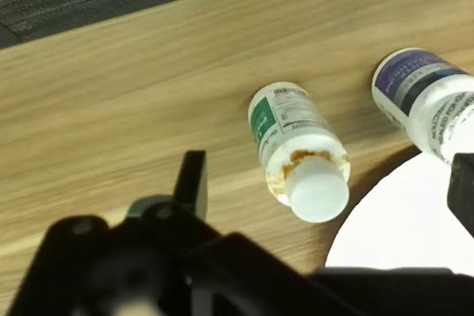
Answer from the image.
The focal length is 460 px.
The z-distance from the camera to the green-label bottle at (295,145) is 21 centimetres.
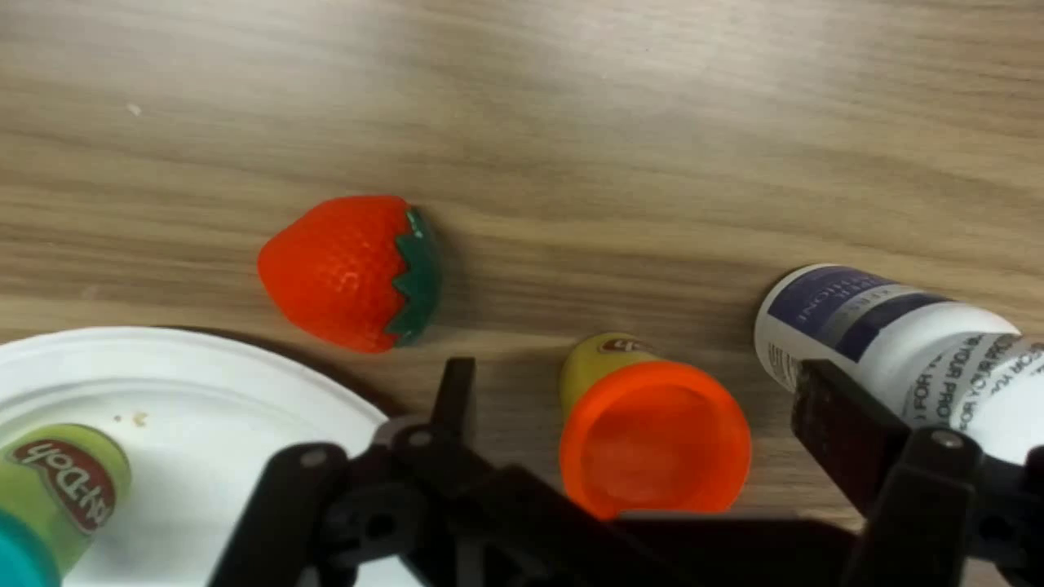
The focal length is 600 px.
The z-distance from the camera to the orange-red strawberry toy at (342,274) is 15 centimetres.
